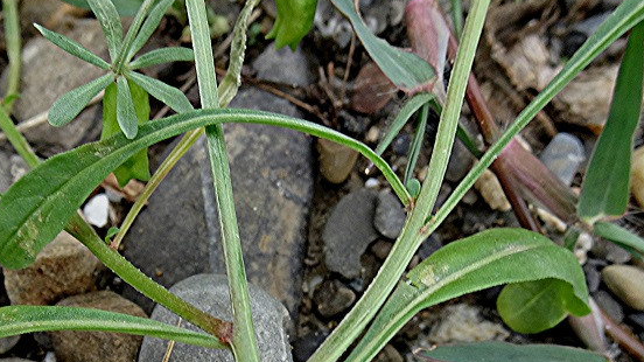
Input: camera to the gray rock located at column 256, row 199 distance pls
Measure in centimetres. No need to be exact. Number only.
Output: 18
